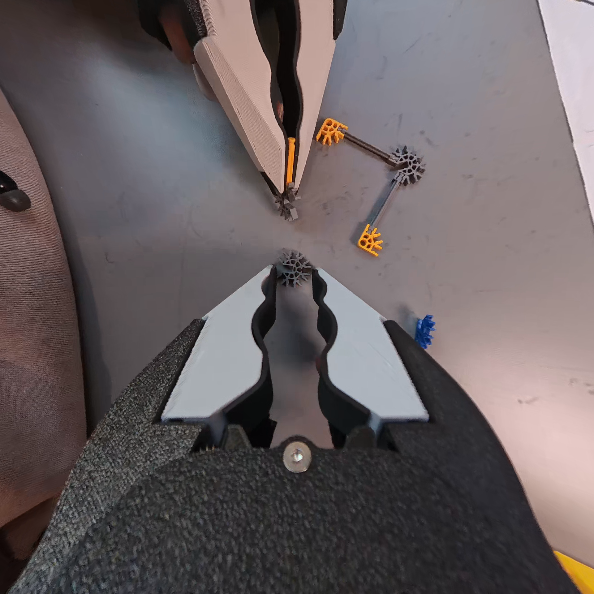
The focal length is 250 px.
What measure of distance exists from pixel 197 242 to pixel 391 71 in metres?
0.16

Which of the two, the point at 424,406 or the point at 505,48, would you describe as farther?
the point at 505,48

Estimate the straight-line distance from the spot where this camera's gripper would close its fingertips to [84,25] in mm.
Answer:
210

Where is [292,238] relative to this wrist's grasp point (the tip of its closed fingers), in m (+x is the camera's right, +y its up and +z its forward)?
(-0.003, 0.022, 0.003)

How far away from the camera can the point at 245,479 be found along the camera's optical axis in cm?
4.8

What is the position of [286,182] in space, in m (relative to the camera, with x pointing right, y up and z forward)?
(-0.006, 0.061, 0.133)

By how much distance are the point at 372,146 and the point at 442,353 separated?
13.2cm

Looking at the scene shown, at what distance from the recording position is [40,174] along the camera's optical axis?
6.09 inches

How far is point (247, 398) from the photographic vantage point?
0.07m

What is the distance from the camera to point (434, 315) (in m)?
0.15

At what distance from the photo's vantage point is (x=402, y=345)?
0.09 metres

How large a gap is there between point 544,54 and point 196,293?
253mm

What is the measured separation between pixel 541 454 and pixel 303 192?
0.21 metres

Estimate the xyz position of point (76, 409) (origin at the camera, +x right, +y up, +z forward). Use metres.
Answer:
(-0.130, -0.066, 0.147)

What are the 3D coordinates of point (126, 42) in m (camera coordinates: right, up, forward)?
(-0.109, 0.162, 0.159)

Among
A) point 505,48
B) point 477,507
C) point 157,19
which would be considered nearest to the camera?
point 477,507

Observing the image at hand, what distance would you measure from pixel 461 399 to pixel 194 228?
0.16 m

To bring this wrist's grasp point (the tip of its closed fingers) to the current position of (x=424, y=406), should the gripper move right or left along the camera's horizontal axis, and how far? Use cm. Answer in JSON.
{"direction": "right", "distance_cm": 3.4}

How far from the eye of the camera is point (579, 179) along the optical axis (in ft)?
0.48

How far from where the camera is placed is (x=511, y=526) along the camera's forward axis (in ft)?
0.15

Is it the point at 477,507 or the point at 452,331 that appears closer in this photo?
the point at 477,507

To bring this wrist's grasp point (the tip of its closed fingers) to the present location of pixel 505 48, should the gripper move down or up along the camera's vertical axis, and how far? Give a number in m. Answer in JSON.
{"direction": "up", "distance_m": 0.134}

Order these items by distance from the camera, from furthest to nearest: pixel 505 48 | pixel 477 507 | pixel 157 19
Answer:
pixel 505 48 → pixel 157 19 → pixel 477 507

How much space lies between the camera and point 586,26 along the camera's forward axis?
146 mm

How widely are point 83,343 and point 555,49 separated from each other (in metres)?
0.34

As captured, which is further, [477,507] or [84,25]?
[84,25]

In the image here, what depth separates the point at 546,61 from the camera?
0.484 feet
